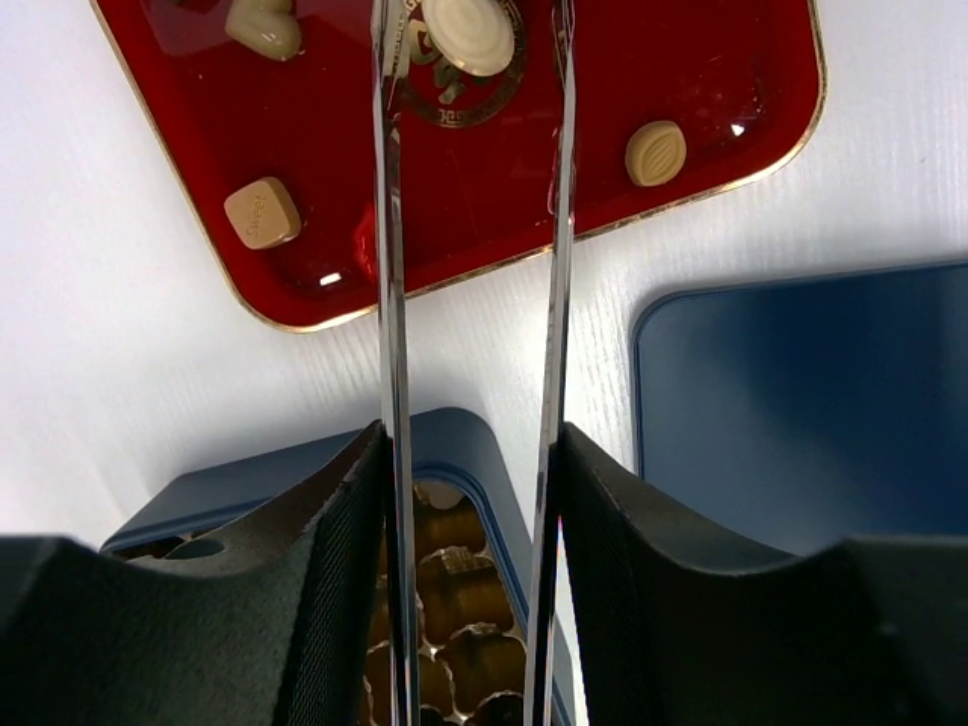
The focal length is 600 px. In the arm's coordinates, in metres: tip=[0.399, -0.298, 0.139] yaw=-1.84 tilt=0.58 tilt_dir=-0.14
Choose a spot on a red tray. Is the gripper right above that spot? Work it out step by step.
Red tray: at (731, 68)
Going straight down, the gripper lands at: (496, 325)
Offset right in the image ≈ 0.088 m
Offset up in the image ≈ 0.103 m
Image right, in the arm's axes = (cos(yaw), sin(yaw)) = (cos(-1.84), sin(-1.84)) = (-0.266, -0.964)
Image up, in the arm's axes = (-sin(yaw), cos(yaw)) = (0.964, -0.266)
Move = offset right × image right + offset up × image up = 0.088 × (-0.266, -0.964) + 0.103 × (0.964, -0.266) = (0.076, -0.112) m
Target = tip + move = (0.399, -0.298) + (0.076, -0.112) = (0.475, -0.410) m
Distance to move = √(0.076² + (-0.112)²) = 0.135 m
Lined up (within 0.02 m)? 0.135 ≥ 0.02, so no
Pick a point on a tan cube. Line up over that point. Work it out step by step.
Tan cube: at (263, 215)
Going straight down, the gripper lands at: (496, 325)
Offset right in the image ≈ -0.096 m
Offset up in the image ≈ 0.047 m
Image right, in the arm's axes = (cos(yaw), sin(yaw)) = (cos(-1.84), sin(-1.84)) = (-0.266, -0.964)
Image up, in the arm's axes = (-sin(yaw), cos(yaw)) = (0.964, -0.266)
Move = offset right × image right + offset up × image up = -0.096 × (-0.266, -0.964) + 0.047 × (0.964, -0.266) = (0.071, 0.080) m
Target = tip + move = (0.399, -0.298) + (0.071, 0.080) = (0.470, -0.218) m
Distance to move = √(0.071² + 0.080²) = 0.107 m
Lined up to begin with (within 0.02 m)? 0.107 ≥ 0.02, so no
